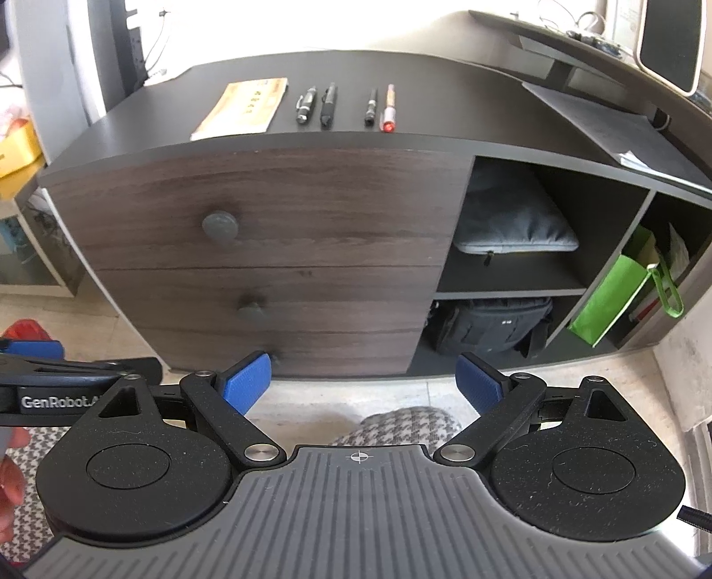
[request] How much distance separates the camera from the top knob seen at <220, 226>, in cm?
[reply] 39.2 centimetres
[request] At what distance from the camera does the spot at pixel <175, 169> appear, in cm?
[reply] 33.9 centimetres
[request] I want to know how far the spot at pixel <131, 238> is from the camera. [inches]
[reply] 16.6 inches
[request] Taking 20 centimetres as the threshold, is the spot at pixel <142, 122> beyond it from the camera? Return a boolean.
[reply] True
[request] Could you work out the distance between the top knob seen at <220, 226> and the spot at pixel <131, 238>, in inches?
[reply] 7.1 inches
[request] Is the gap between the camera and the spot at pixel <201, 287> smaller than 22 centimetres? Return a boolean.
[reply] False
